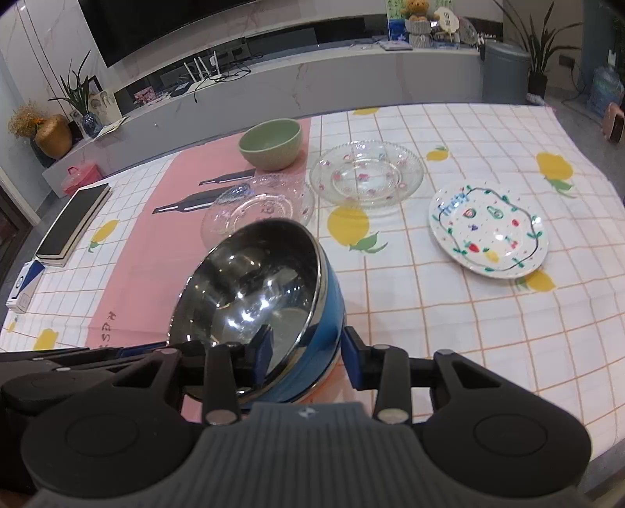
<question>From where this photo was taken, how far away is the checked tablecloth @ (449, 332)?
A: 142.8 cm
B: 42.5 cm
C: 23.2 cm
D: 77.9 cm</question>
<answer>C</answer>
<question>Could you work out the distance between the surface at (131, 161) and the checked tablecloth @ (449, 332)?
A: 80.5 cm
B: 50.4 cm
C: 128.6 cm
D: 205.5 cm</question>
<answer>D</answer>
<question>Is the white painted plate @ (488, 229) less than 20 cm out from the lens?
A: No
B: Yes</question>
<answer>A</answer>
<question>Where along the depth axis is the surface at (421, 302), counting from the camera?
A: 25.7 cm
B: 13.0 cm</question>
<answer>A</answer>
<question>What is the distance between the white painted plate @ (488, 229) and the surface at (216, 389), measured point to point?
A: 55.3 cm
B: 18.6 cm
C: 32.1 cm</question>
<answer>C</answer>
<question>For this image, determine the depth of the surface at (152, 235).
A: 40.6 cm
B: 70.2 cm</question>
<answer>A</answer>
